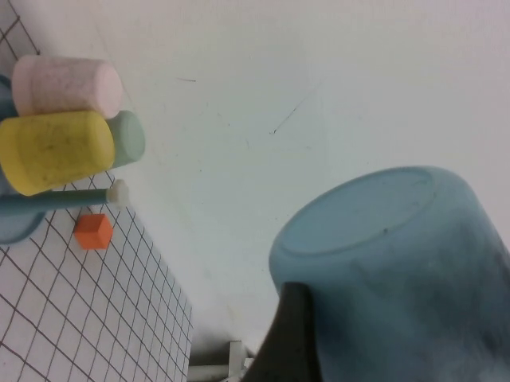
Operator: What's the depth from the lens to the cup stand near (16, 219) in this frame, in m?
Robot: About 0.594 meters
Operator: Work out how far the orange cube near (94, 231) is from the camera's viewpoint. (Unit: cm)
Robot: About 71.1 centimeters
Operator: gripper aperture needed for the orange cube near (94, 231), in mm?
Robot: About 56 millimeters
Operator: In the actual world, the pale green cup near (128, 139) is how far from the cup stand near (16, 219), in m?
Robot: About 0.172 meters
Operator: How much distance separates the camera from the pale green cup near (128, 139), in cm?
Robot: About 57.0 centimeters
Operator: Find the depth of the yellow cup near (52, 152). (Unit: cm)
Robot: About 47.9 centimeters
